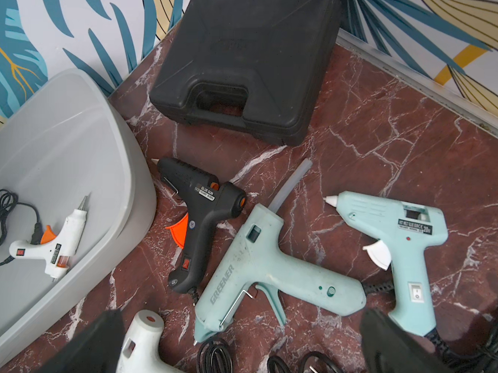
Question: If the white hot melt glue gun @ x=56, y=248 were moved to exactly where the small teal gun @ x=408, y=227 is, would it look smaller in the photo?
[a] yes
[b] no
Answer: [b] no

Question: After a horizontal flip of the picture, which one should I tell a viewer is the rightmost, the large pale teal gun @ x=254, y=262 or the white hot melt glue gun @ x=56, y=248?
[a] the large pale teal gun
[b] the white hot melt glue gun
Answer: [b] the white hot melt glue gun

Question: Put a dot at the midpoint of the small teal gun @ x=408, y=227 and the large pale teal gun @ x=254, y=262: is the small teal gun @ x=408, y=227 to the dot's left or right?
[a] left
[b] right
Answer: [b] right

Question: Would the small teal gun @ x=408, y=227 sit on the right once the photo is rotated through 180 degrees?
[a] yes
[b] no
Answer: [b] no

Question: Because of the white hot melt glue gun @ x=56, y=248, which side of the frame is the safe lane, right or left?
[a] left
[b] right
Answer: [b] right

